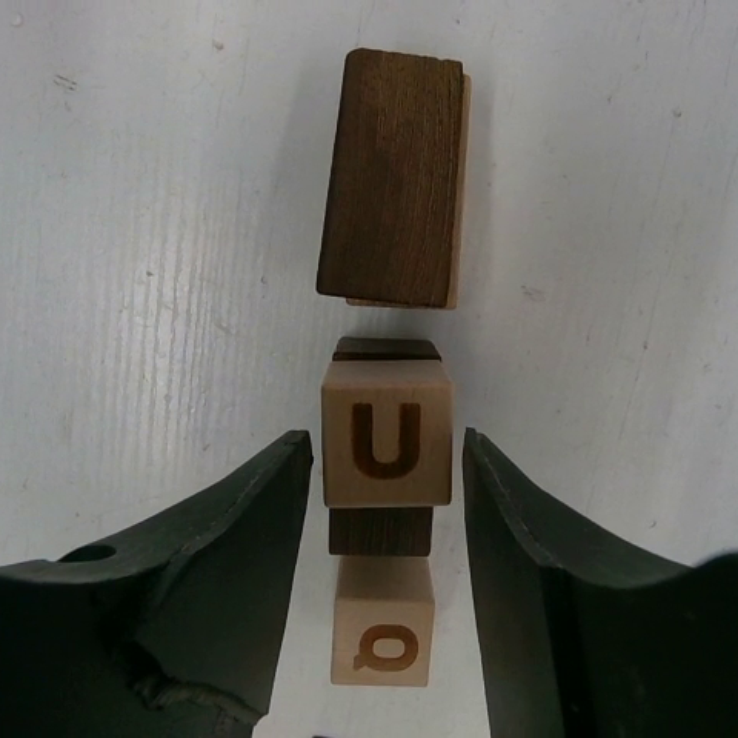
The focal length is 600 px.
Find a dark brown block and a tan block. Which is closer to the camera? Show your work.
Dark brown block: at (360, 531), depth ≈ 17.3 cm
Tan block: at (385, 408), depth ≈ 13.5 cm
Comparison: 13.5 < 17.3
Closer to the camera: tan block
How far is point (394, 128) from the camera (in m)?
0.14
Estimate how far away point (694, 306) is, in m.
0.20
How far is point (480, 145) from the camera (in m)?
0.18
